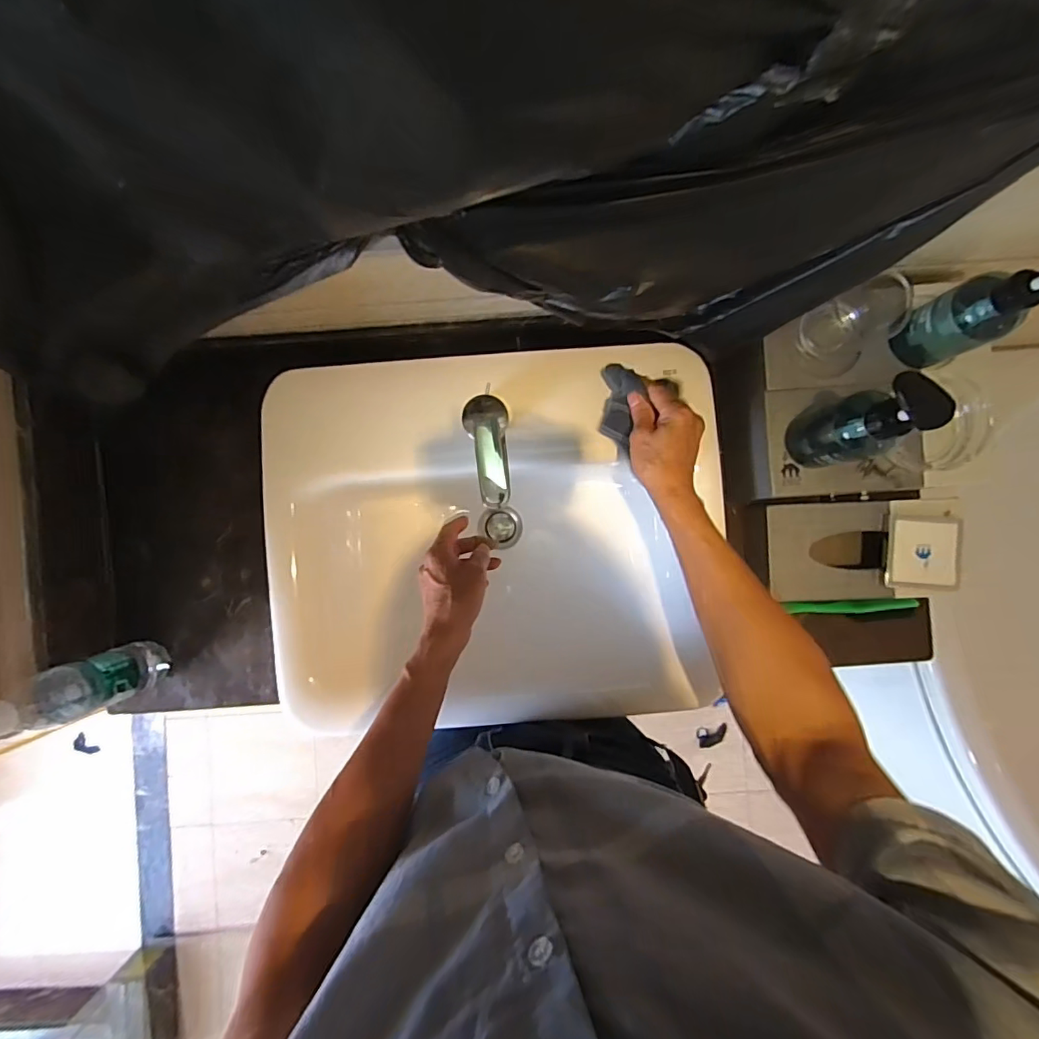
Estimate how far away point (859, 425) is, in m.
0.472
